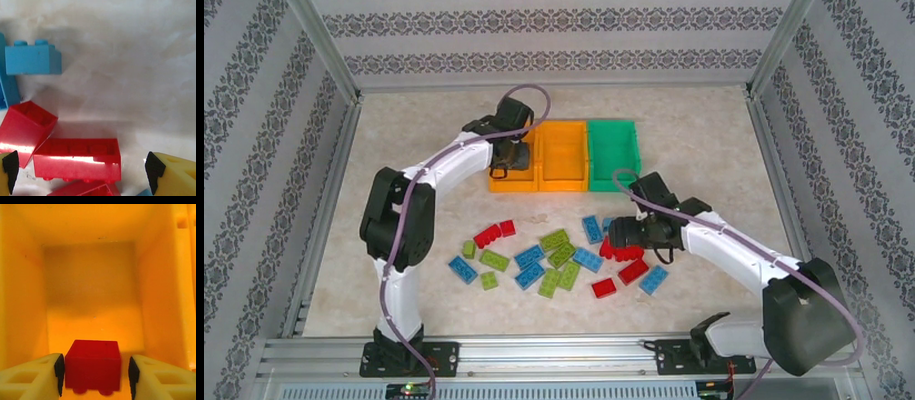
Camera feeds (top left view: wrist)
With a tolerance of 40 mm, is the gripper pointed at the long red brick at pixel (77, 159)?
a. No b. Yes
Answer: b
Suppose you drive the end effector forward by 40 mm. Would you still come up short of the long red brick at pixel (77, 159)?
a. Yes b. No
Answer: b
